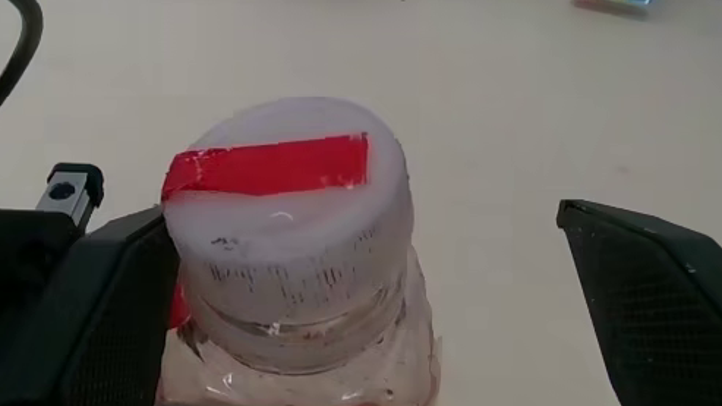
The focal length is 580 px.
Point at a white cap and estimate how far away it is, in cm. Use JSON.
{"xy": [293, 276], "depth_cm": 8.0}
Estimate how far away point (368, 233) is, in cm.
8.2
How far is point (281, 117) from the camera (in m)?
0.10
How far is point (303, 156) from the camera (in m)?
0.09
